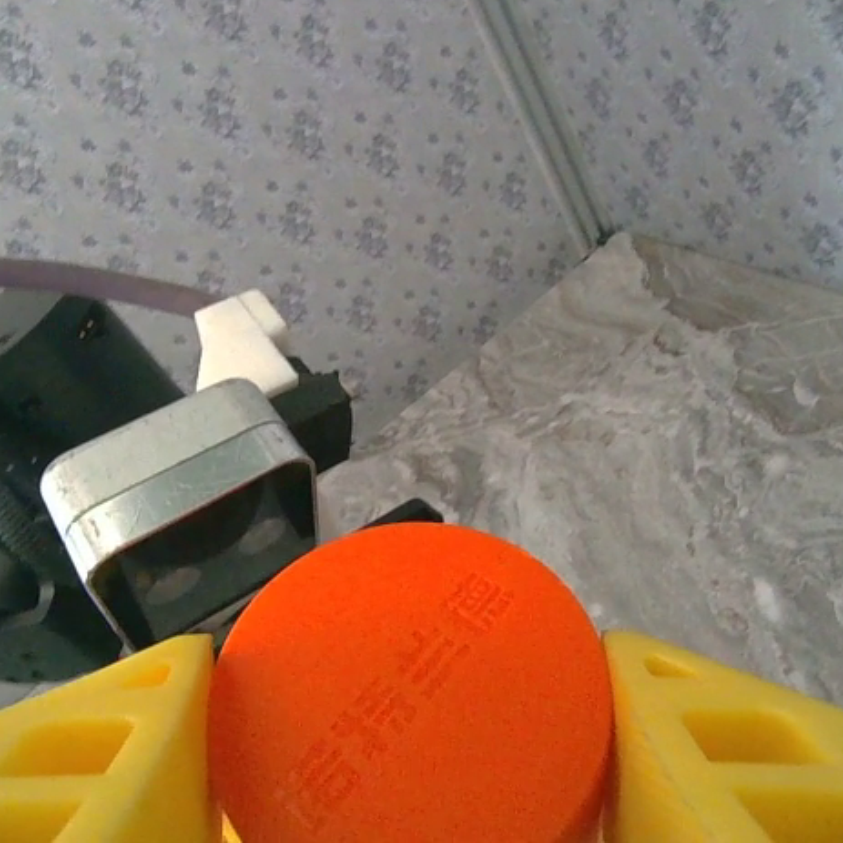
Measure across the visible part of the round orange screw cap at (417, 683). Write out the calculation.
Physical size ≈ 4.6 cm
Edge pixels: (212, 683), (609, 683)
Size in pixels = 609 - 212 = 397 px
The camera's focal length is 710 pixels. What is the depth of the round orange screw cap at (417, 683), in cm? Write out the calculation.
Distance from the camera = focal length · physical size / size in pixels = 710 · 4.6 / 397 = 8.2 cm
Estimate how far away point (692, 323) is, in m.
0.67
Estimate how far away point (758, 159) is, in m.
0.60
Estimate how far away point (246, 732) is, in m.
0.08
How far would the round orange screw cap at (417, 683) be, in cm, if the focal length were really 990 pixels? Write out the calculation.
Distance from the camera = focal length · physical size / size in pixels = 990 · 4.6 / 397 = 11.5 cm
